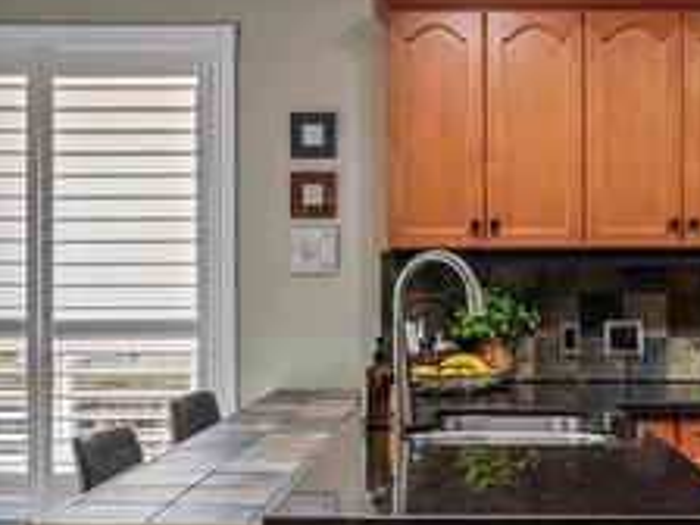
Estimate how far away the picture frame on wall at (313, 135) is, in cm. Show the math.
Endpoints: (289, 135), (337, 136)
Real size ~ 17.3 cm
Size in pixels = sqrt((337 - 289)**2 + (136 - 135)**2) = 48 px
Focal length ~ 1100 px
Depth = focal length * real size / size in pixels = 1100 * 17.3 / 48 = 396.5 cm
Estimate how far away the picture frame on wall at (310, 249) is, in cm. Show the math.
Endpoints: (312, 222), (312, 276)
Real size ~ 19.4 cm
Size in pixels = 276 - 222 = 54 px
Depth = focal length * real size / size in pixels = 1100 * 19.4 / 54 = 395.2 cm
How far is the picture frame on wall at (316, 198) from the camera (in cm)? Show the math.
Endpoints: (313, 170), (313, 220)
Real size ~ 18.0 cm
Size in pixels = 220 - 170 = 50 px
Depth = focal length * real size / size in pixels = 1100 * 18.0 / 50 = 396.0 cm
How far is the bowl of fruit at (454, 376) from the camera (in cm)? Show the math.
Endpoints: (409, 373), (510, 373)
Real size ~ 33.0 cm
Size in pixels = 510 - 409 = 101 px
Depth = focal length * real size / size in pixels = 1100 * 33.0 / 101 = 359.4 cm
